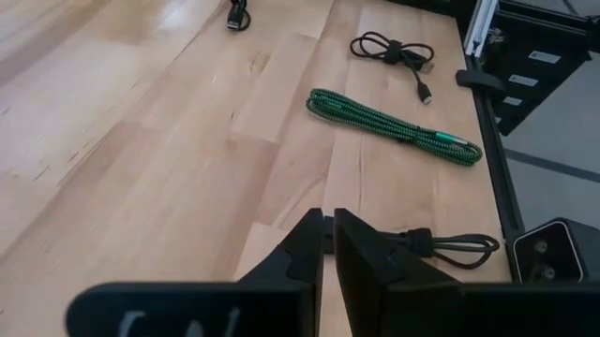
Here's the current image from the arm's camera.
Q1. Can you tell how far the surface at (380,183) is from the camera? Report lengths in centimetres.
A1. ~26.0 cm

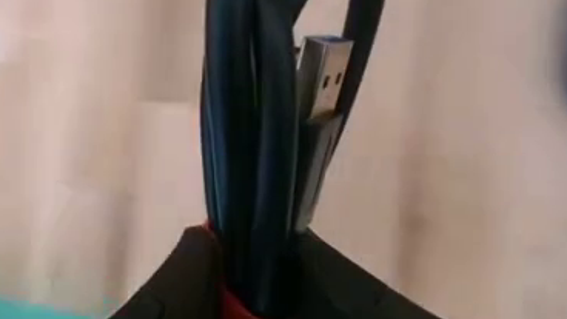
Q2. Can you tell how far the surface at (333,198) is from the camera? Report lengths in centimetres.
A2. ~25.0 cm

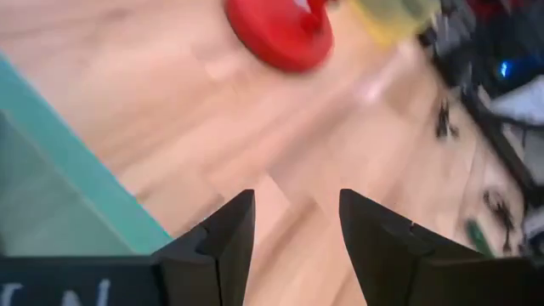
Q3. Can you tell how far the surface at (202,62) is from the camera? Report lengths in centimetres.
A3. ~26.4 cm

